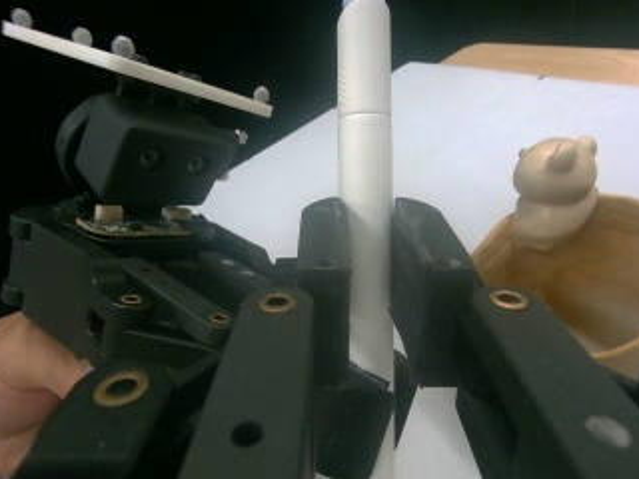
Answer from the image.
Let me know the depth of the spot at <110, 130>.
Maybe 142 mm.

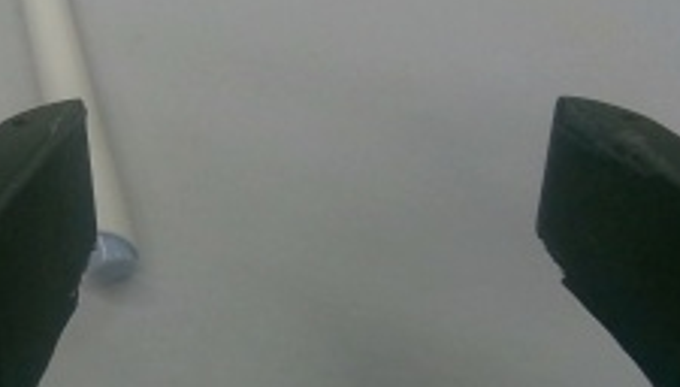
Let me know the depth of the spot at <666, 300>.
Maybe 82 mm.

